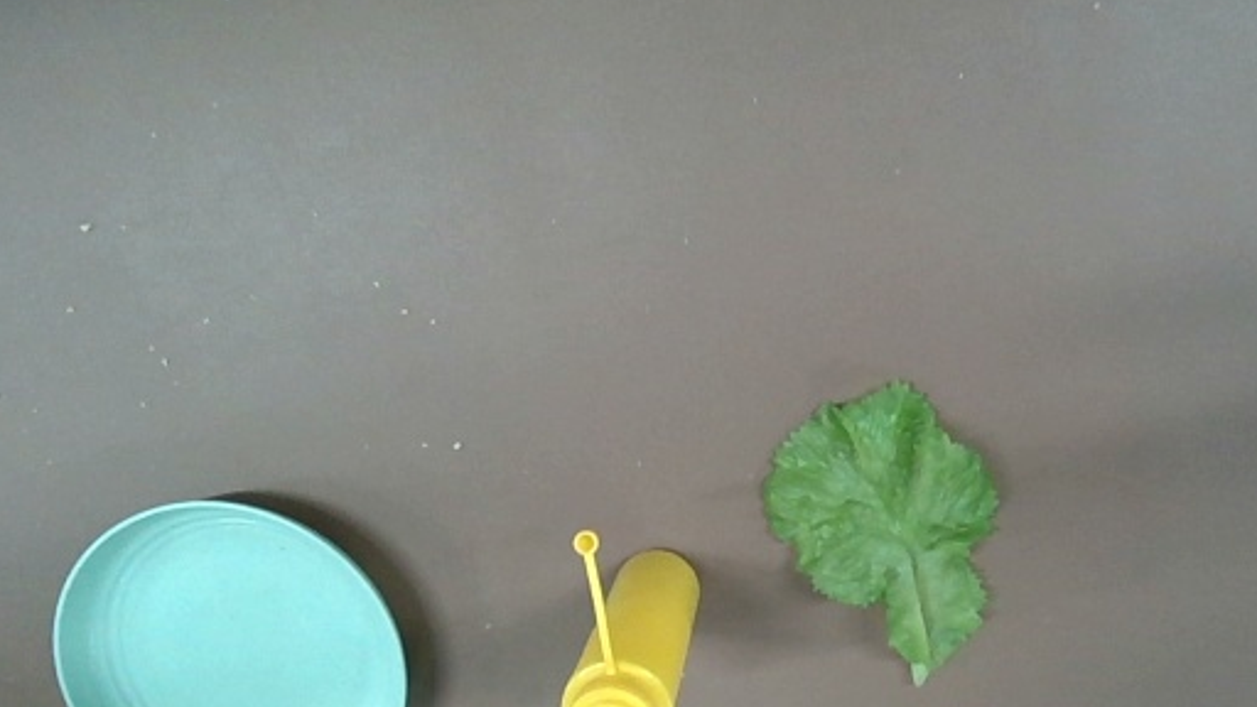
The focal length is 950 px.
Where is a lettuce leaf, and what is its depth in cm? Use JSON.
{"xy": [880, 504], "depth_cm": 51.2}
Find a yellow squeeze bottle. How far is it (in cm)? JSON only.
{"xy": [619, 700], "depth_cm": 39.0}
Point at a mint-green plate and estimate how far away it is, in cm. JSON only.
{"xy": [232, 671], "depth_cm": 55.1}
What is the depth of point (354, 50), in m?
0.476
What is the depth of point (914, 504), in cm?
51.0
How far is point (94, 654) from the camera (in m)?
0.538
